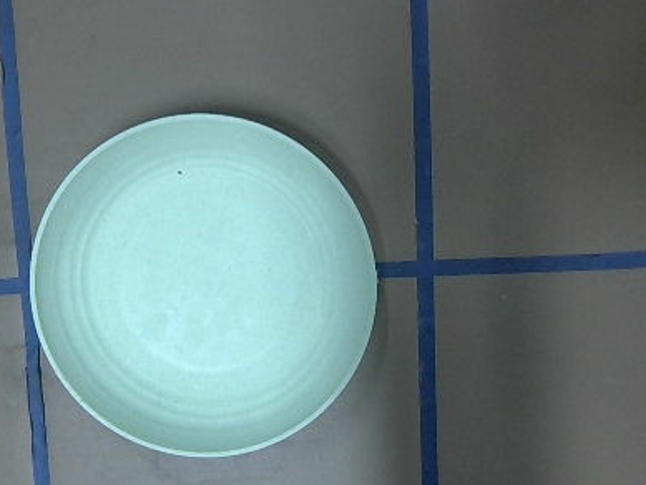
Operator: How far is the pale green plate at (206, 311) from where the picture was taken? Answer in a sentence.
Robot: The camera is 468 mm from the pale green plate at (206, 311).
Operator: Say how far the pale green plate at (206, 311) is from the spot at pixel (565, 120). Tell me briefly.
Robot: Approximately 242 mm.
Operator: How much distance separates the camera from the spot at pixel (565, 120)? Answer in a sentence.
Robot: I'd estimate 457 mm.
Operator: Estimate depth: the spot at pixel (480, 401). Tell me briefly.
Robot: Estimated at 477 mm.
